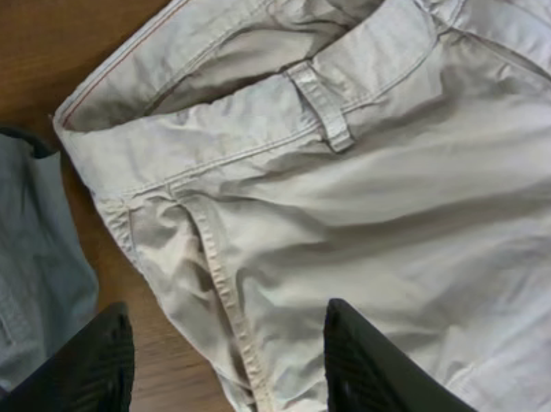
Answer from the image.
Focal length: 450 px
Measured sideways from the fingers, the position of the fabric located at x=362, y=136 is 78 mm right.
Projected onto the approach axis, the distance from the fingertips to the fabric located at x=362, y=136 comes to 174 mm.
